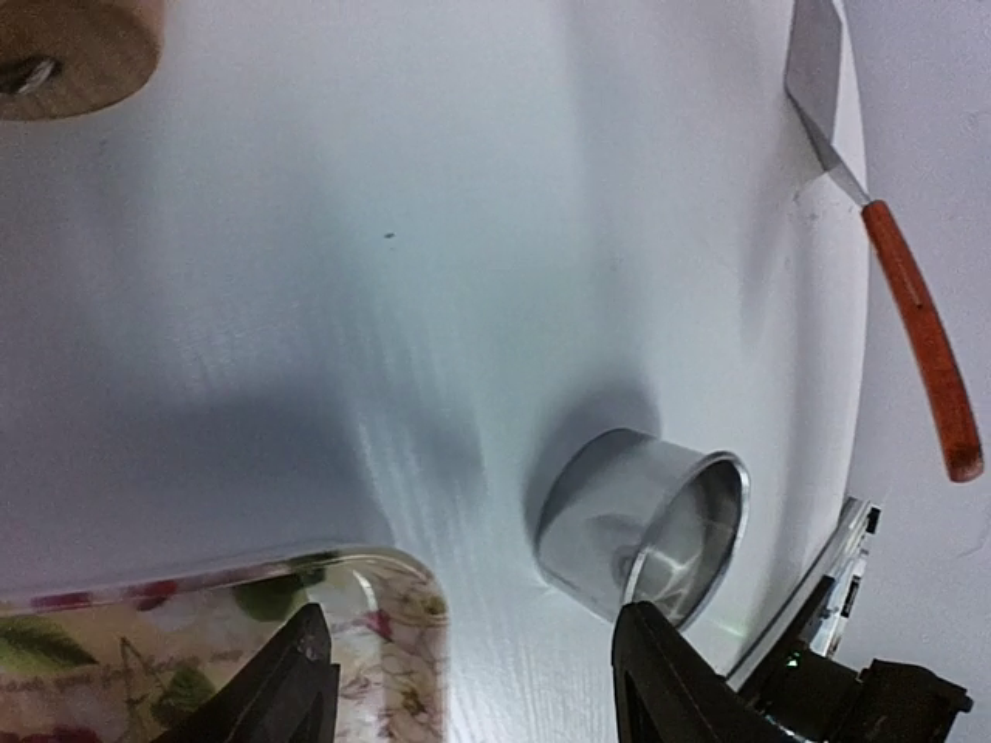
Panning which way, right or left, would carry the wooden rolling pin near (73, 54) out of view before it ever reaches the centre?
right
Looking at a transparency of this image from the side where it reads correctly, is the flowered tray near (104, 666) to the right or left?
left
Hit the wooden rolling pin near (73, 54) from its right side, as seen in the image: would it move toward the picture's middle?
no
